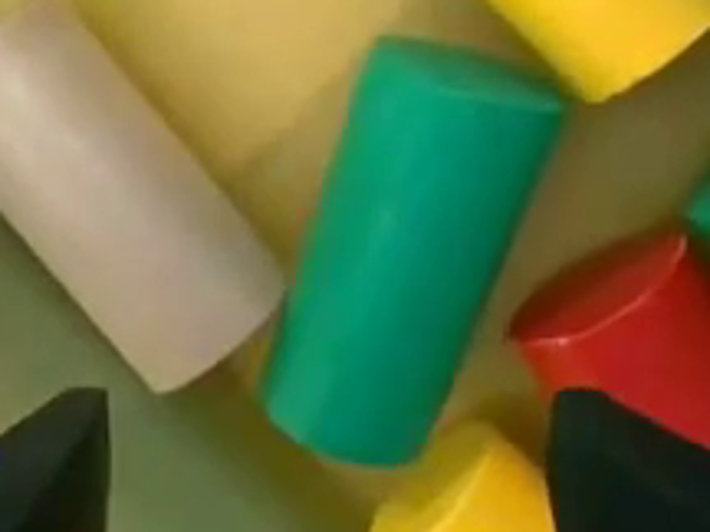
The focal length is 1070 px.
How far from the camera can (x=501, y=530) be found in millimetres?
175

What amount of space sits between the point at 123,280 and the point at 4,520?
0.305ft

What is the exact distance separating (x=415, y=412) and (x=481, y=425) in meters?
0.023

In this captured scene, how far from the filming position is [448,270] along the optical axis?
158 millimetres

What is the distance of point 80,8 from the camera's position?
0.176 meters

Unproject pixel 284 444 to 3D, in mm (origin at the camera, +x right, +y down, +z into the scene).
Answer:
(-14, 33, 198)

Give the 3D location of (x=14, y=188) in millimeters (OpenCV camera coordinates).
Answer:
(-53, -12, 159)

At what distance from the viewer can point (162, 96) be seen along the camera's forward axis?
0.593 ft

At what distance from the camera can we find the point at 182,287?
0.163 meters

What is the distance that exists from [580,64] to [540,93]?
0.012 m

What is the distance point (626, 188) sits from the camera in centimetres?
17.7

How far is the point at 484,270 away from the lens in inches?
6.33

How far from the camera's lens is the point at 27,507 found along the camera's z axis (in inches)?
2.91

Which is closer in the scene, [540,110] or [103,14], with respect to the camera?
[540,110]

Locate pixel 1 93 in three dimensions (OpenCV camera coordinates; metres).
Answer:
(-0.053, -0.026, 0.154)

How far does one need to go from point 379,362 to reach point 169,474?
0.140ft

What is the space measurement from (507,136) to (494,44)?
0.089 feet

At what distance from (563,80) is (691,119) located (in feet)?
0.105

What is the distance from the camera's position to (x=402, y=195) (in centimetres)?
15.3
